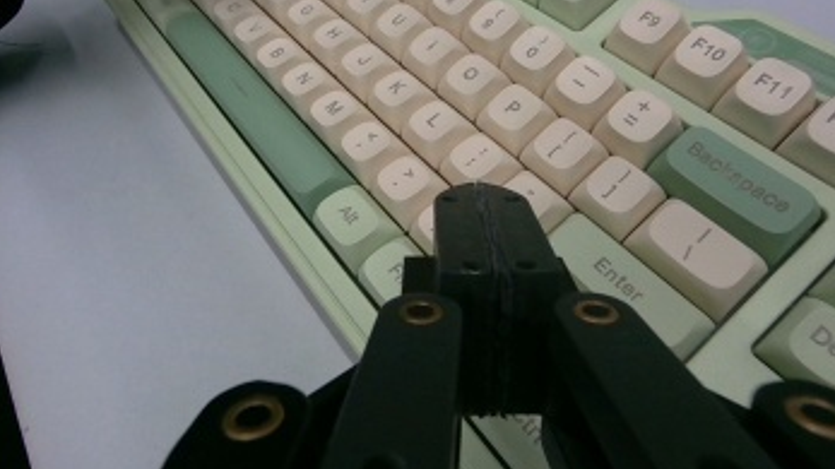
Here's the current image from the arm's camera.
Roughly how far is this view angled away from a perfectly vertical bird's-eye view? 29°
